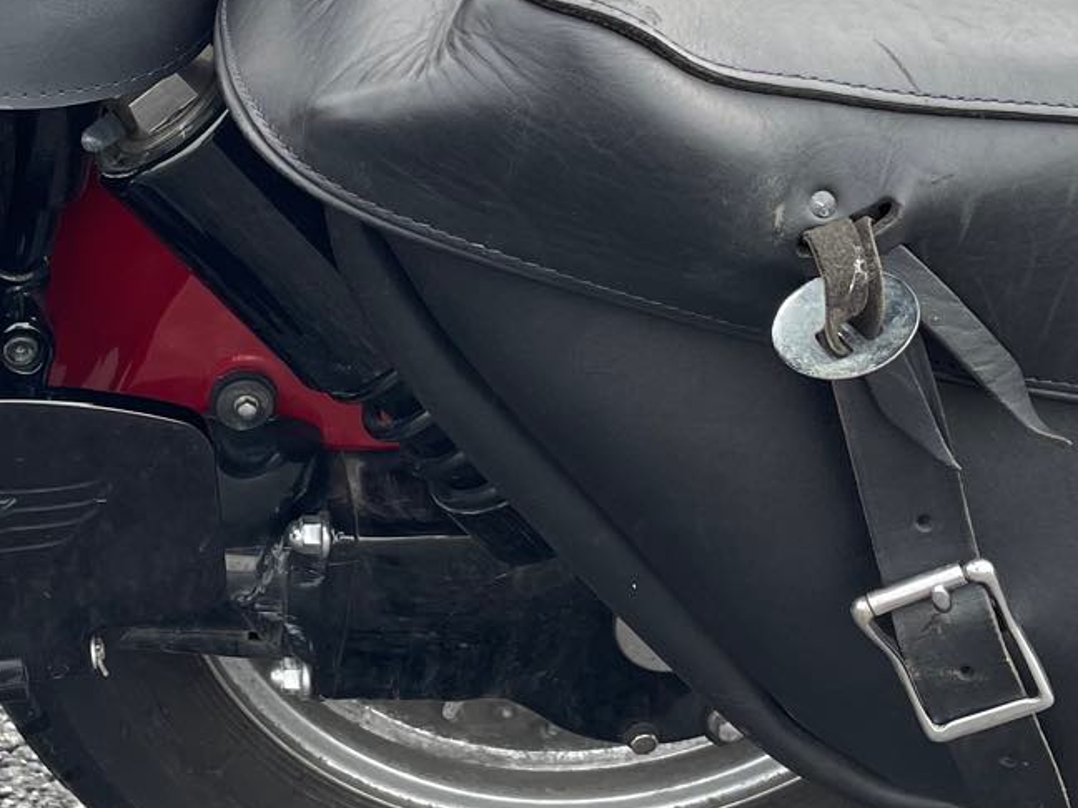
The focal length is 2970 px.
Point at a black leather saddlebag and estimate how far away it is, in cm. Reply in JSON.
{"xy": [1015, 281], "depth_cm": 92.7}
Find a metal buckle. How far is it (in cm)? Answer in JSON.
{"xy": [942, 601], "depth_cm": 95.6}
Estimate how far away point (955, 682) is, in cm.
96.4
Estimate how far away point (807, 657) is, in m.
0.99
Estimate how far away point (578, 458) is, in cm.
97.7
